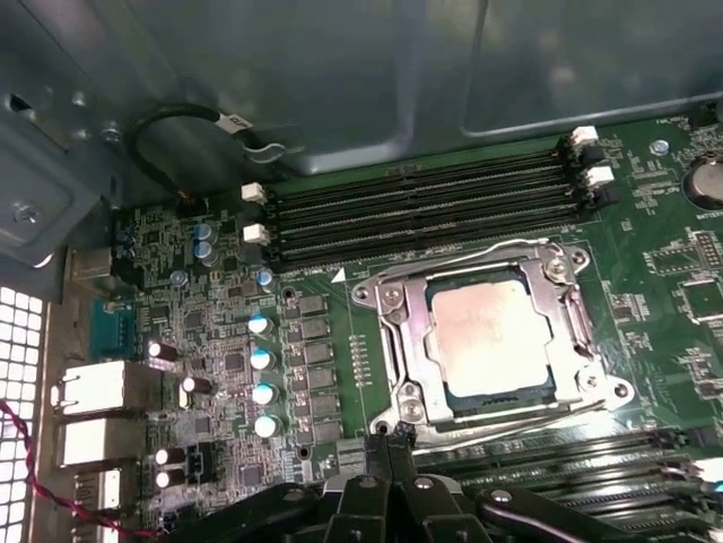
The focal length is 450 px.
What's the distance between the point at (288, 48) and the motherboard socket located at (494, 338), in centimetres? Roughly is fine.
Around 13 cm, point to point.

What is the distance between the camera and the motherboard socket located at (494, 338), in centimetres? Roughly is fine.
Approximately 18 cm.

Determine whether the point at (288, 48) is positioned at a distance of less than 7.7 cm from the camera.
No

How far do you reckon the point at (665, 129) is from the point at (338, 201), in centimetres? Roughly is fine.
The distance is about 16 cm.

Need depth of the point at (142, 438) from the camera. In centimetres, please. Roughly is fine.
18 cm from the camera.

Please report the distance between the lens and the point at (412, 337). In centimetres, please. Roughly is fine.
About 18 cm from the camera.

